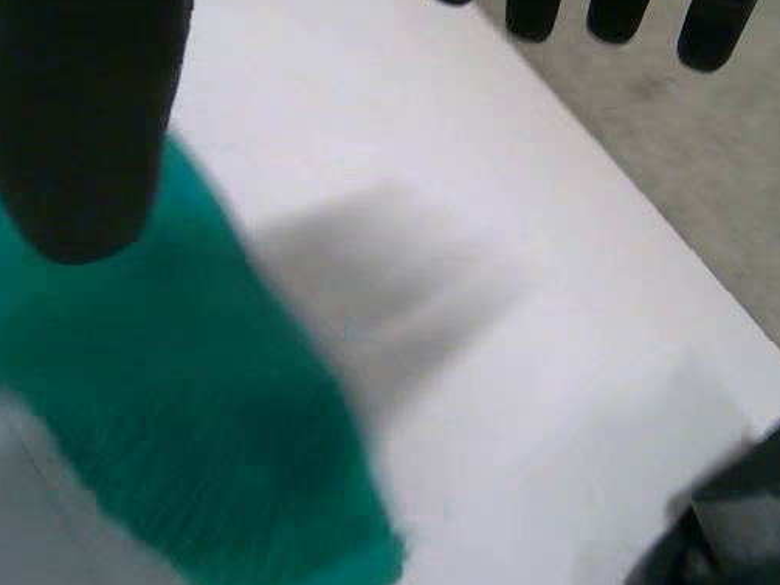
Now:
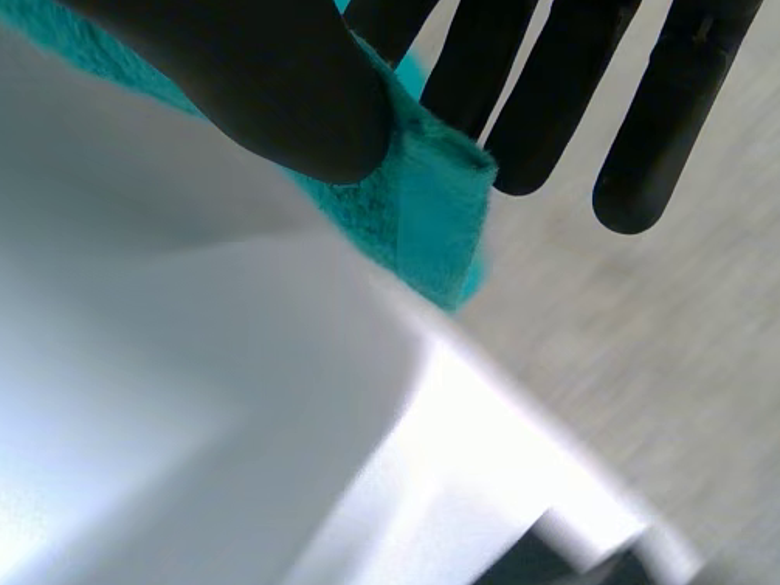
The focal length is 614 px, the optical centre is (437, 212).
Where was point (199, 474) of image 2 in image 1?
[484, 309]
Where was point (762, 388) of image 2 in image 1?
out of view
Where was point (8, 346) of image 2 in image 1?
[327, 167]
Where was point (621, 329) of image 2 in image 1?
out of view
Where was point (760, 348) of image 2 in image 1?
out of view
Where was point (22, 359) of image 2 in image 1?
[339, 180]
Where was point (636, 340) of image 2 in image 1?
out of view
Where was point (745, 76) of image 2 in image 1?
out of view
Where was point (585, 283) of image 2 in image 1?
out of view
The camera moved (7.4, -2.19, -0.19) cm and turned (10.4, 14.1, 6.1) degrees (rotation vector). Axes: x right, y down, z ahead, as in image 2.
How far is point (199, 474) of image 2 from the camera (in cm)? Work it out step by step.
In image 1: (484, 309)
Lens distortion: small
With the camera's turn undone = (484, 309) rotated by (-10.4, -14.1, -6.1) degrees = (347, 432)
Parallax in x = 347 - 199 = 148 px
Pixels from centre = 347 - 437 = -90 px
Depth = (focal length * move right - pixels from centre * move ahead) / parallax = (614 * 7.4 - (-90) * (-0.19)) / 148 = (4543.6 - 17.1) / 148 = 4526.5 / 148 = 30.6 cm
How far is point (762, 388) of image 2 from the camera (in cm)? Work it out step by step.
In image 1: out of view, so can't triangulate
Depth by eye ~ 55.9 cm
